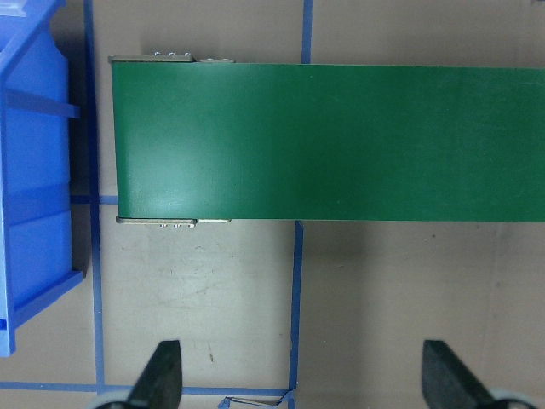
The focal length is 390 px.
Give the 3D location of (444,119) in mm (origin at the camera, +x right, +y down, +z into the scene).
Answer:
(165, -84, 383)

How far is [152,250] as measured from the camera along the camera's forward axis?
46.7cm

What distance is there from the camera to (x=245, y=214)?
39.2 centimetres

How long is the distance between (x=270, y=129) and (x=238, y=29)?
0.14 metres

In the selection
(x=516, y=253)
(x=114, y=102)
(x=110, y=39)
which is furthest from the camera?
(x=516, y=253)

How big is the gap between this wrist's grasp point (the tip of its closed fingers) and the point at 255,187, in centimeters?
24.3

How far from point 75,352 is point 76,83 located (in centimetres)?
32.0

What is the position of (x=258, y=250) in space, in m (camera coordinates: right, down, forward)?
(-0.019, 0.053, 0.469)

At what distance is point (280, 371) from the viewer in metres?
0.49

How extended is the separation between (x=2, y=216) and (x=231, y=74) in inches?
9.09

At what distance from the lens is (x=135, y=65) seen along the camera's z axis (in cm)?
37.1

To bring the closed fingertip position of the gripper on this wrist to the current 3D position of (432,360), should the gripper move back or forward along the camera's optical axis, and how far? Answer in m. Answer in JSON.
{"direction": "back", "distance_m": 0.025}

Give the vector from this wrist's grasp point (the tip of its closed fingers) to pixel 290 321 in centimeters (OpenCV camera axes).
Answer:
(0.7, 8.3, 32.2)

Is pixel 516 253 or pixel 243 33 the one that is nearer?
pixel 243 33

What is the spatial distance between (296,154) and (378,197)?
0.300 feet

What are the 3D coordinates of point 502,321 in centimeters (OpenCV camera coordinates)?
(28.2, 14.3, 48.6)

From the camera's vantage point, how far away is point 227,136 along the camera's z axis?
15.04 inches

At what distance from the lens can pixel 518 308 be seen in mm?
484

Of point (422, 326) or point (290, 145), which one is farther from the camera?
point (422, 326)

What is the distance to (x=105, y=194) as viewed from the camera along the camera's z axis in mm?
456

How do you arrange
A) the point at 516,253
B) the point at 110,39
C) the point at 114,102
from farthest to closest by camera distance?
the point at 516,253
the point at 110,39
the point at 114,102

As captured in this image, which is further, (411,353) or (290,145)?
(411,353)

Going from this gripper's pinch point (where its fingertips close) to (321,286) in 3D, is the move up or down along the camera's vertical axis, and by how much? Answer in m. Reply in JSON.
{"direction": "down", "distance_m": 0.040}

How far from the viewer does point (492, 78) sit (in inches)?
14.89

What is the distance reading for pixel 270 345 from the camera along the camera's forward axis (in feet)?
1.59

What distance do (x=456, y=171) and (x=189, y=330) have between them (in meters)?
0.35

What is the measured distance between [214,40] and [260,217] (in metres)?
0.20
